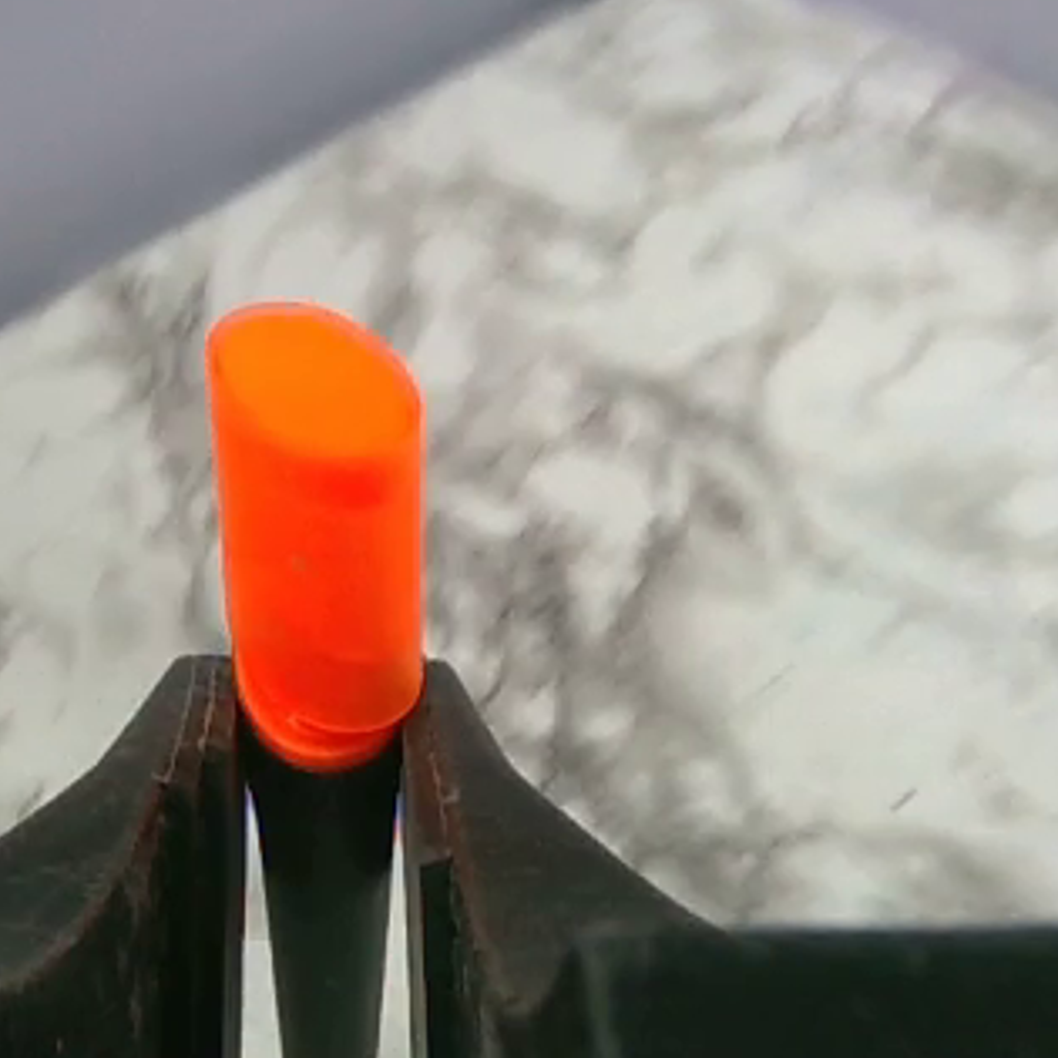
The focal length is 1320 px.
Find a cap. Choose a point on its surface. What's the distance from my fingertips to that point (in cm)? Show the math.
Where the fingertips would meet: pixel (324, 692), depth ≈ 14.9 cm
Cap: pixel (317, 411), depth ≈ 10.4 cm
Ahead = object depth - fingertip depth = 10.4 - 14.9 = -4.5 cm
Right of the fingertips ≈ 0.1 cm
Down from the fingertips ≈ -2.8 cm
Distance = √(ahead² + right² + down²) = √((-4.5)² + 0.1² + (-2.8)²) = 5.3 cm
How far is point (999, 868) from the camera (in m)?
0.386
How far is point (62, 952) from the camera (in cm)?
6.8
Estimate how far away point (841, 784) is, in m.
0.412
